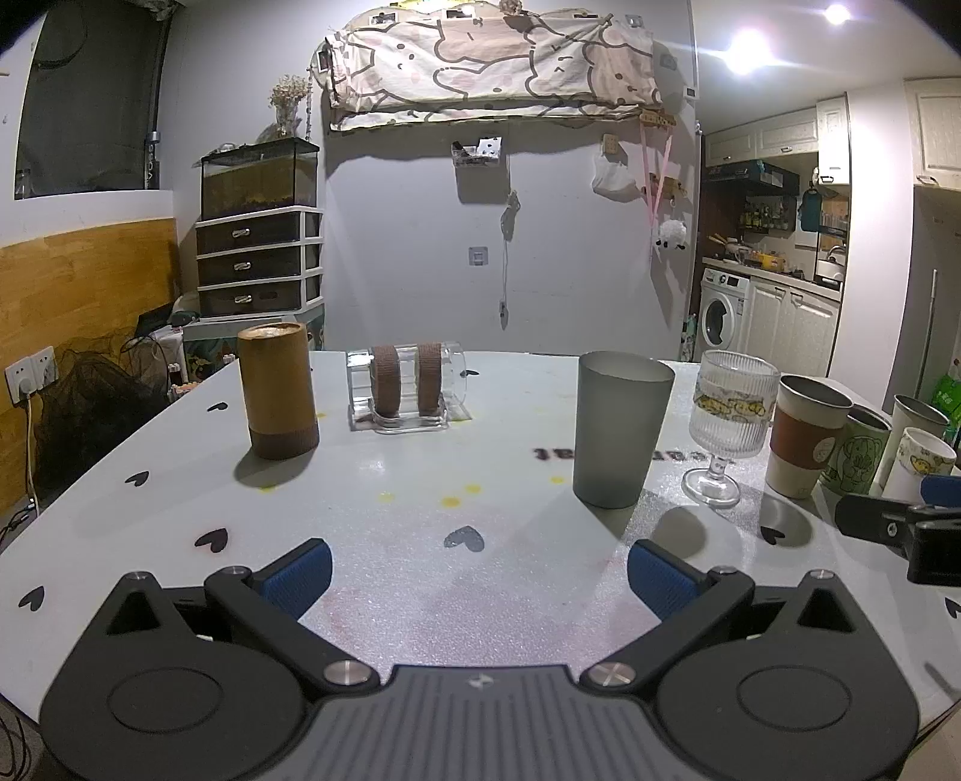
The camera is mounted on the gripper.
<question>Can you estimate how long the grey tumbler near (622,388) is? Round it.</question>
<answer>0.13 meters</answer>
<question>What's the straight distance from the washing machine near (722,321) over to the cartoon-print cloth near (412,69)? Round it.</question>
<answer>2.64 meters</answer>
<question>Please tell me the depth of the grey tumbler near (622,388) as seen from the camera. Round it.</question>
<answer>0.30 meters</answer>
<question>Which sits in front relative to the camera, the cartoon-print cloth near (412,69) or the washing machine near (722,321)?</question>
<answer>The cartoon-print cloth</answer>
